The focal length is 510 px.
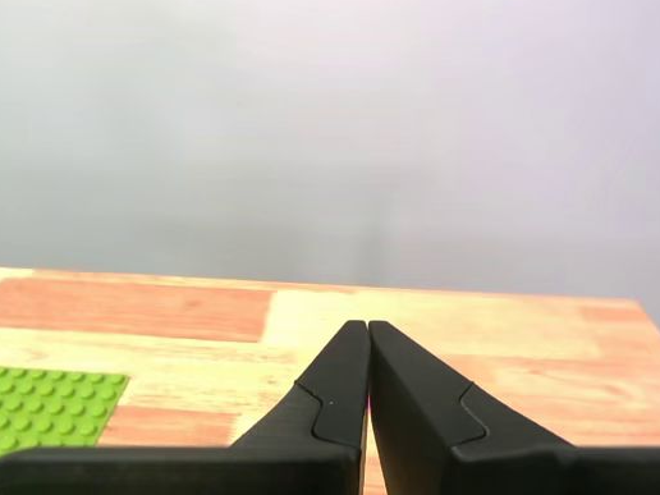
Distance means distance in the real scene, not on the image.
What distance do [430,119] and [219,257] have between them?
0.526 metres

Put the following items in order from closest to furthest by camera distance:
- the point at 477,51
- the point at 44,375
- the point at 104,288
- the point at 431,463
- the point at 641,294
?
the point at 431,463 < the point at 44,375 < the point at 104,288 < the point at 477,51 < the point at 641,294

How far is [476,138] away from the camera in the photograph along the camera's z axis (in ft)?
3.040

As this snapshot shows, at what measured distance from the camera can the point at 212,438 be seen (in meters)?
0.357

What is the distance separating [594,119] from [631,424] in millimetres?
677

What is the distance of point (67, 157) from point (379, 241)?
2.144 ft

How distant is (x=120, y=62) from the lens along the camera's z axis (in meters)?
0.903

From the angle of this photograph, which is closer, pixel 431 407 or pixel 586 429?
pixel 431 407

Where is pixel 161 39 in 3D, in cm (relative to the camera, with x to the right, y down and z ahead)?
(-29.4, -36.4, 87.8)

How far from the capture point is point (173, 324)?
0.462 m

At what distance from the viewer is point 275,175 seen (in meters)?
0.995

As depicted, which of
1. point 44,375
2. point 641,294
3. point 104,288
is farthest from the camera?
point 641,294

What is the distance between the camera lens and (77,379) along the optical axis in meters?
0.397

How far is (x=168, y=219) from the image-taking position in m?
1.061

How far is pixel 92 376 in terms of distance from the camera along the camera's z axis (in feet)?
1.313

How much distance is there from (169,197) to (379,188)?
1.405 ft

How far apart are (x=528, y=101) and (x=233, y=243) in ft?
2.094

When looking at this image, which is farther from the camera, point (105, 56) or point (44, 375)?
point (105, 56)

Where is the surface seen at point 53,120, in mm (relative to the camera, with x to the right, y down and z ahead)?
(-536, -245, 969)

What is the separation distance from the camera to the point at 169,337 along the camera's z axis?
1.471 feet

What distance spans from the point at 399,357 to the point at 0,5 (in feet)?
3.518

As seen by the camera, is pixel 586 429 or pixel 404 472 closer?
pixel 404 472

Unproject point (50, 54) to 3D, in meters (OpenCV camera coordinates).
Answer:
(-0.506, -0.350, 0.905)
